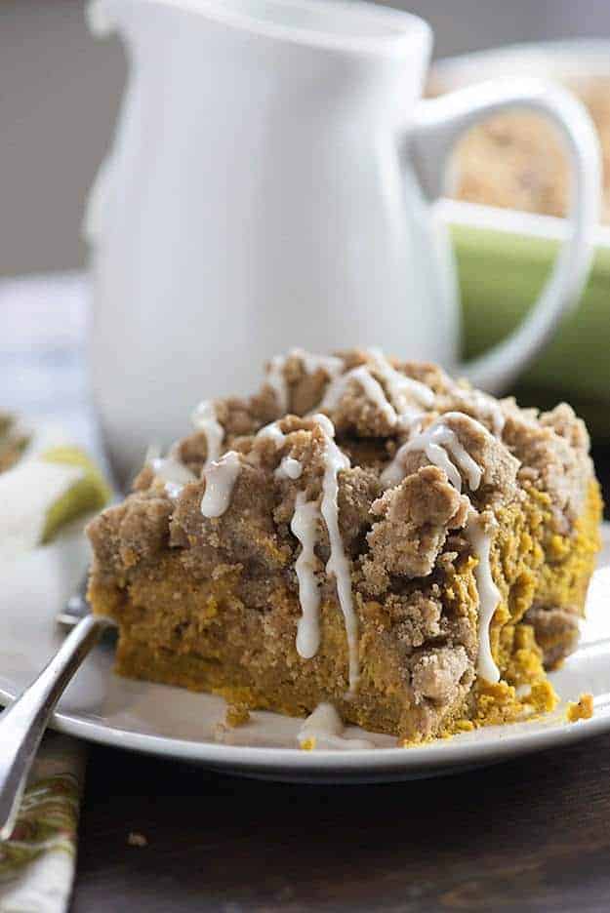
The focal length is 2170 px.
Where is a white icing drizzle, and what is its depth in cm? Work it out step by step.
Pixel: (337, 543)
Endpoints: (321, 415), (352, 694)
Span in the image = sqrt((352 - 321)^2 + (694 - 415)^2) = 281 px
Actual span: about 5.0 cm
Depth = focal length * actual span / span in the image = 2170 * 5.0 / 281 = 38.6 cm
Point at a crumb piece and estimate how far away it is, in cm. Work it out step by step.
Pixel: (412, 527)
Endpoints: (370, 590), (446, 476)
Span in the image = sqrt((446 - 370)^2 + (590 - 476)^2) = 137 px
Actual span: about 2.4 cm
Depth = focal length * actual span / span in the image = 2170 * 2.4 / 137 = 38.0 cm
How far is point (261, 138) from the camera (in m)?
0.501
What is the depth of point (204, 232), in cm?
50.6
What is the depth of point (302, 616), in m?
0.393
